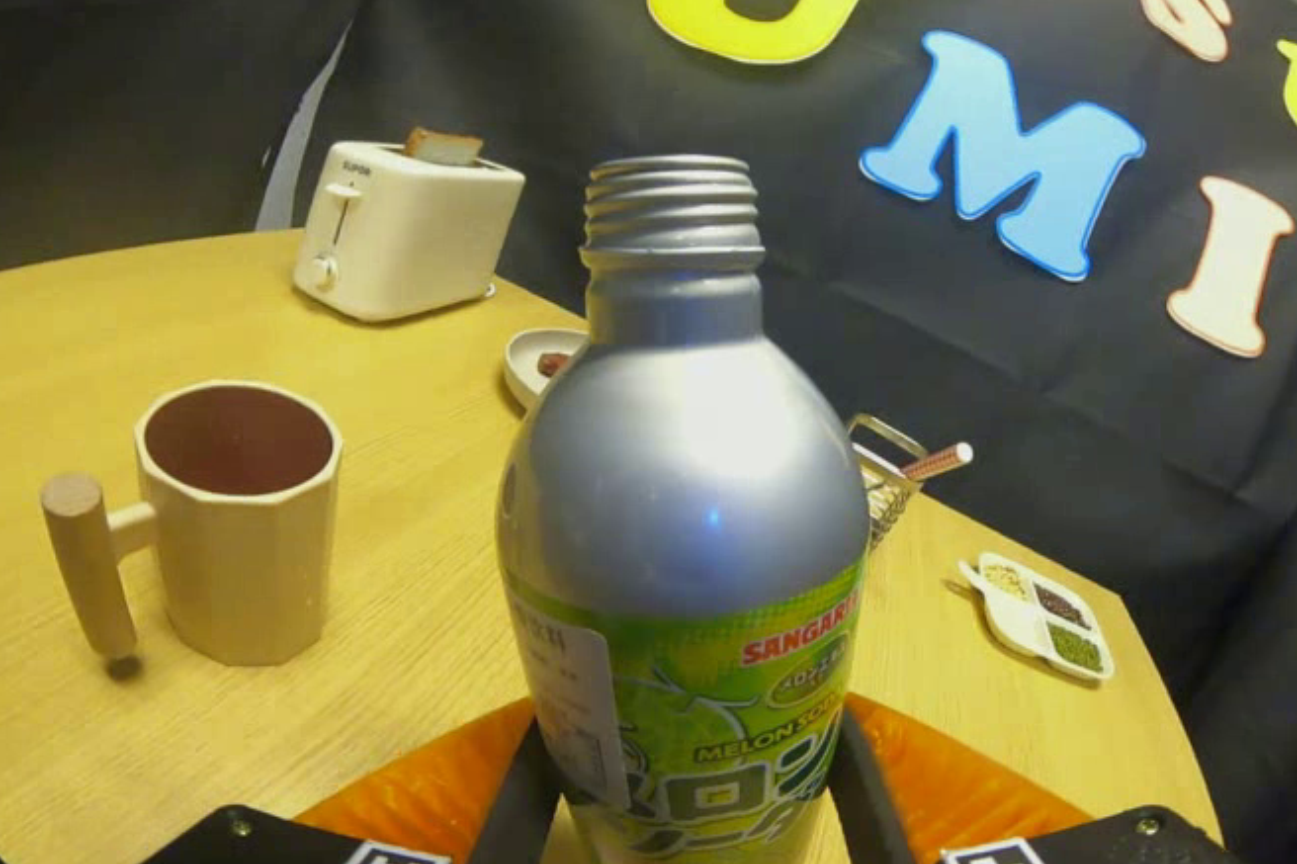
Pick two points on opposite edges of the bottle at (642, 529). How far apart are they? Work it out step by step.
Physical size ~ 5.4 cm
Endpoints: (500, 507), (862, 564)
Apparent size = sqrt((862 - 500)**2 + (564 - 507)**2) = 366 px
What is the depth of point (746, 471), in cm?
8.5
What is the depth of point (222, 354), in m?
0.411
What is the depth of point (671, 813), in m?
0.101
